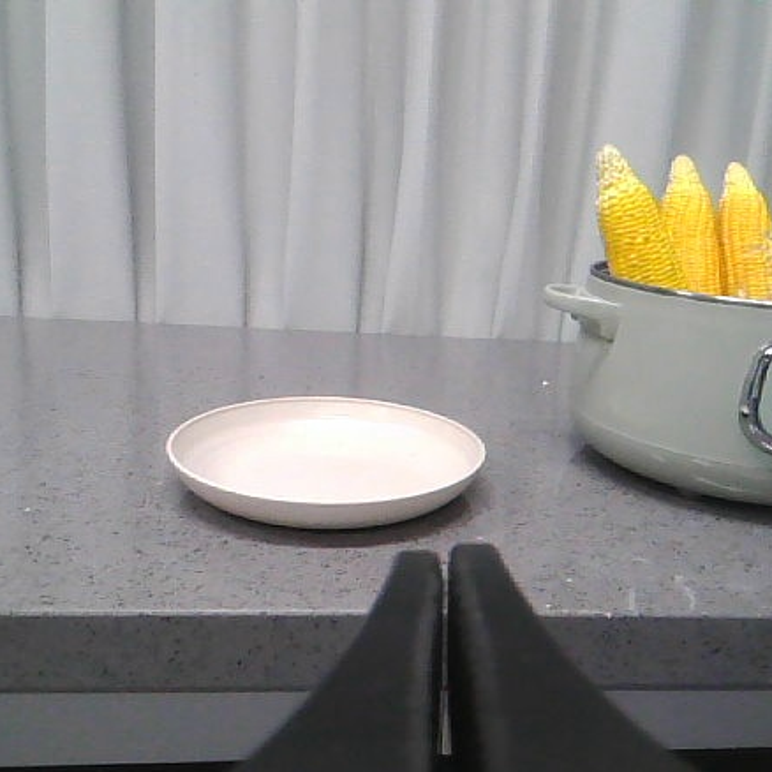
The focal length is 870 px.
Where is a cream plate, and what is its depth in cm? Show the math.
Location: (307, 462)
Edge pixels: (171, 462), (482, 462)
Span in pixels = 482 - 171 = 311 px
Physical span ≈ 18.6 cm
Distance from the camera = focal length * physical span / span in pixels = 870 * 18.6 / 311 = 52.0 cm
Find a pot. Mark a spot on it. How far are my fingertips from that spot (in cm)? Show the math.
Where the fingertips would meet: at (445, 605), depth ≈ 12.0 cm
Pot: at (769, 404), depth ≈ 50.6 cm
Ahead = object depth - fingertip depth = 50.6 - 12.0 = 38.6 cm
Right of the fingertips ≈ 18.8 cm
Down from the fingertips ≈ -2.0 cm
Total distance = sqrt(ahead^2 + right^2 + down^2) = sqrt(38.6^2 + 18.8^2 + (-2.0)^2) = 43.0 cm
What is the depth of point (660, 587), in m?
0.45
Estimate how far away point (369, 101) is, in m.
0.96
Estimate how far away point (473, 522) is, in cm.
50.8
